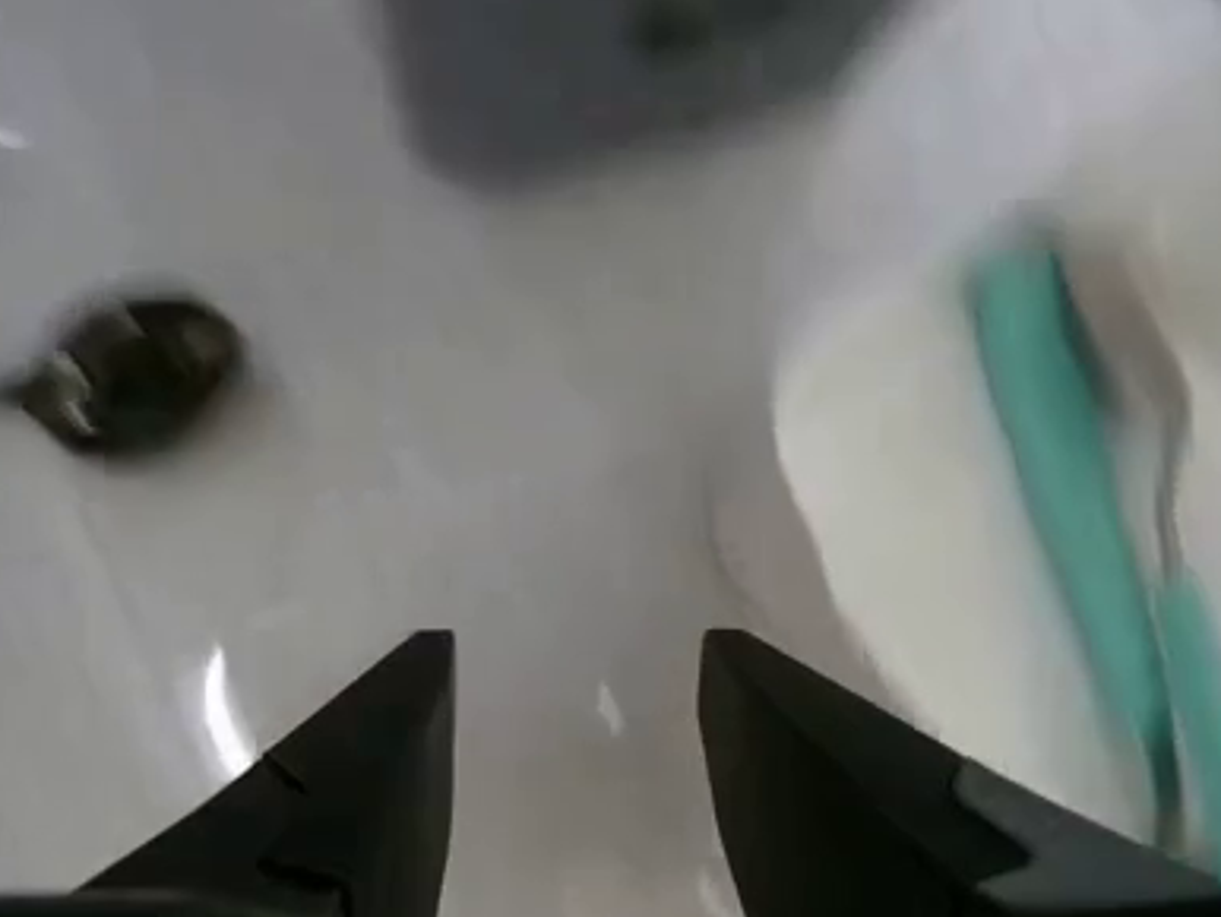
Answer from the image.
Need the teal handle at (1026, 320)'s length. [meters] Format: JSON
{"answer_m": 0.112}

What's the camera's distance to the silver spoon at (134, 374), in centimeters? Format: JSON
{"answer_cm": 22.8}

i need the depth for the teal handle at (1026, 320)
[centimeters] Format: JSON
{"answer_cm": 23.6}

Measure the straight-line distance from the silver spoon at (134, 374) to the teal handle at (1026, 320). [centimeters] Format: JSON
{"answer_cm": 20.2}

